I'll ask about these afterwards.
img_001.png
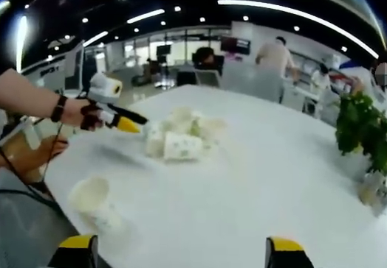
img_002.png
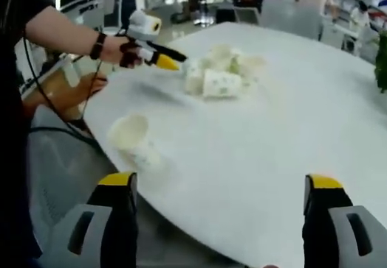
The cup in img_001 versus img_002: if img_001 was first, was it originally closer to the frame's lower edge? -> yes
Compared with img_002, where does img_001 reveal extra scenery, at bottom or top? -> top
